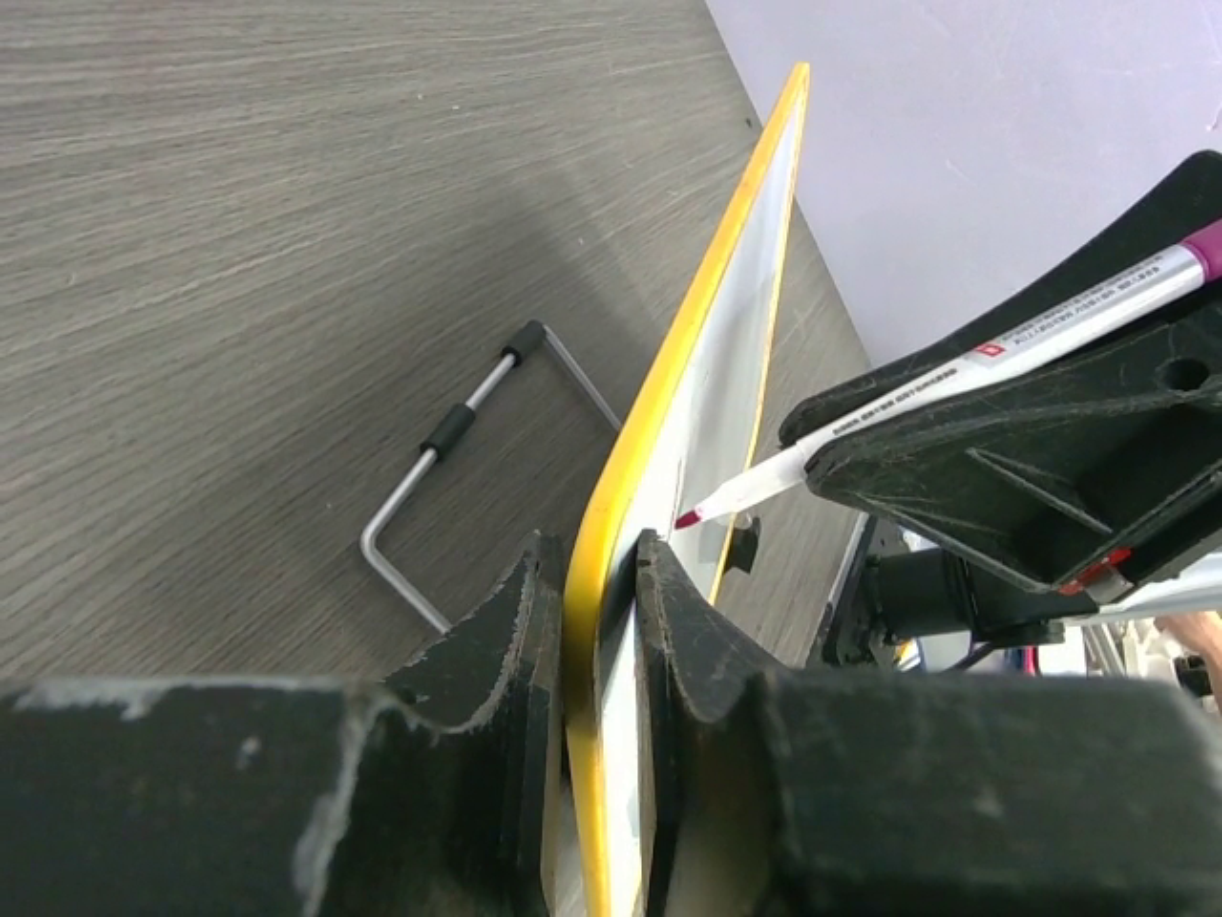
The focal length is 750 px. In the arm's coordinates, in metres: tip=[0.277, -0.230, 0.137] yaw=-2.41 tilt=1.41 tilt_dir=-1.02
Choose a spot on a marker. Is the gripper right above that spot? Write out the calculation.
Marker: at (1180, 268)
Spot straight below the gripper: (293, 649)
Error right in the picture ≈ 0.071 m
Error up in the picture ≈ 0.056 m
Picture right, in the arm's axes = (cos(yaw), sin(yaw)) = (cos(-2.41), sin(-2.41)) = (-0.744, -0.668)
Picture up, in the arm's axes = (-sin(yaw), cos(yaw)) = (0.668, -0.744)
Move = error right × picture right + error up × picture up = 0.071 × (-0.744, -0.668) + 0.056 × (0.668, -0.744) = (-0.015, -0.089) m
New position = tip + move = (0.277, -0.230) + (-0.015, -0.089) = (0.262, -0.319) m
Distance to move = √((-0.015)² + (-0.089)²) = 0.090 m
Lined up (within 0.02 m)? 0.090 ≥ 0.02, so no
